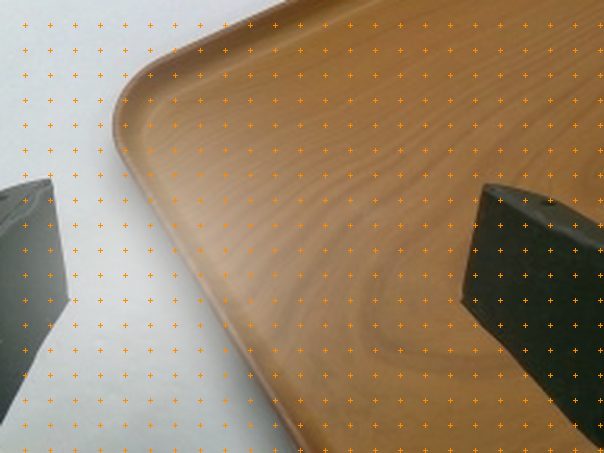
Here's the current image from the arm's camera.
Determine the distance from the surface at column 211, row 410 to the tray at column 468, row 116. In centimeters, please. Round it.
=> 14 centimeters
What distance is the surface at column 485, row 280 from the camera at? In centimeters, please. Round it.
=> 11 centimeters
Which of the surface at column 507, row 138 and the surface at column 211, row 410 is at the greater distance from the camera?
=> The surface at column 507, row 138
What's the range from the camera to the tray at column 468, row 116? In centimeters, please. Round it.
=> 21 centimeters
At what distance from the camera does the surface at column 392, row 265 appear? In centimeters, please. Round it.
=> 18 centimeters
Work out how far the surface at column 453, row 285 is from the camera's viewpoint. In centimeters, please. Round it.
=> 17 centimeters
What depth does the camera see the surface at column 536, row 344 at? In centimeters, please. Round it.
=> 10 centimeters
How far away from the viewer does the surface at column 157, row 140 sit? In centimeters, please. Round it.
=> 19 centimeters
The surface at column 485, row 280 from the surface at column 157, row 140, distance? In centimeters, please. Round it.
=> 13 centimeters
